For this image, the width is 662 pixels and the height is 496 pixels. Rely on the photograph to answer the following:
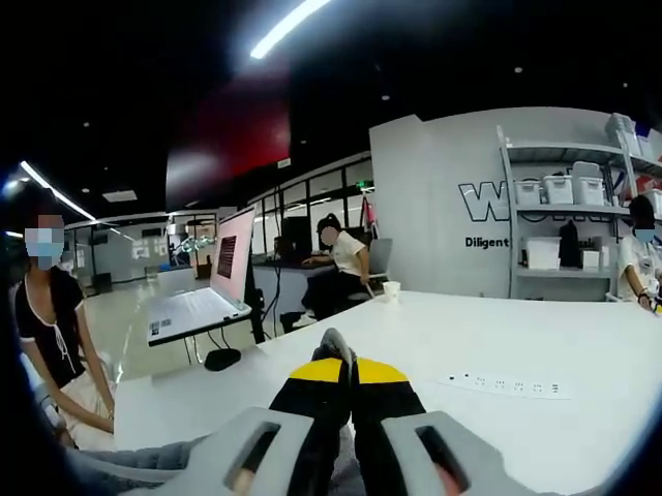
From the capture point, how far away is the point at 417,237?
2563 mm

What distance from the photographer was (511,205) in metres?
1.402

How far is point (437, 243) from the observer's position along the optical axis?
8.081ft

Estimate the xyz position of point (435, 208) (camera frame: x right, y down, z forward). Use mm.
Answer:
(1107, -601, 2413)

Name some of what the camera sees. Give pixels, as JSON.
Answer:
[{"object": "white counter", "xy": [539, 342]}]

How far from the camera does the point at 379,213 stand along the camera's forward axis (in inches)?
109.80

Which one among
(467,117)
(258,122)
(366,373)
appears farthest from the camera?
(467,117)

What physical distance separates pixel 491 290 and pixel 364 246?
5.291ft

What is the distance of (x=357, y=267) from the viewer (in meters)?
2.138

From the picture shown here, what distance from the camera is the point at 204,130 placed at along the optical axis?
0.452 meters

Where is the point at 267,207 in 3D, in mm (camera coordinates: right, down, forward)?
(-1965, -1317, 5279)

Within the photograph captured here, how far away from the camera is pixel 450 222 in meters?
2.349

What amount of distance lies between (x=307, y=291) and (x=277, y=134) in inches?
71.47

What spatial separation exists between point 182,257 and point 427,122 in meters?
4.745

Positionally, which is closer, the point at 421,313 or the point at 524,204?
the point at 421,313

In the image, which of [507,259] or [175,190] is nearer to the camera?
[175,190]

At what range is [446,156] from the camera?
2.242 meters

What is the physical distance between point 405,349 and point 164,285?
3.527 metres
